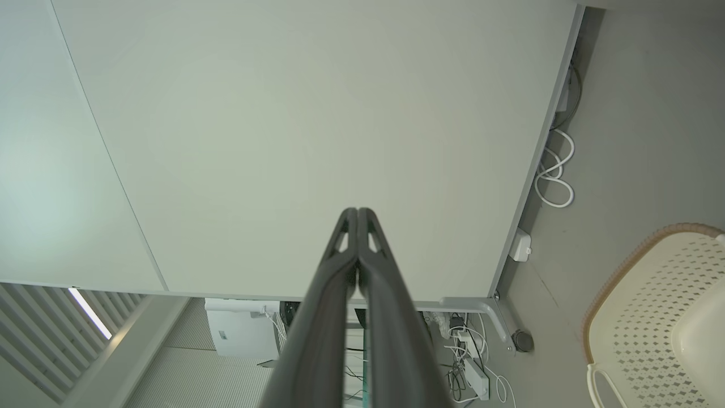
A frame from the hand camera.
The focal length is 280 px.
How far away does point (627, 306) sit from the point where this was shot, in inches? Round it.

16

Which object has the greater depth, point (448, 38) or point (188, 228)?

point (188, 228)

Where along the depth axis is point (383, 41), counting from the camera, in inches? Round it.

23

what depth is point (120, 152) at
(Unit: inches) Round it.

29

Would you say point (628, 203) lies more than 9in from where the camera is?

yes

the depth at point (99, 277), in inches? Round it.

38

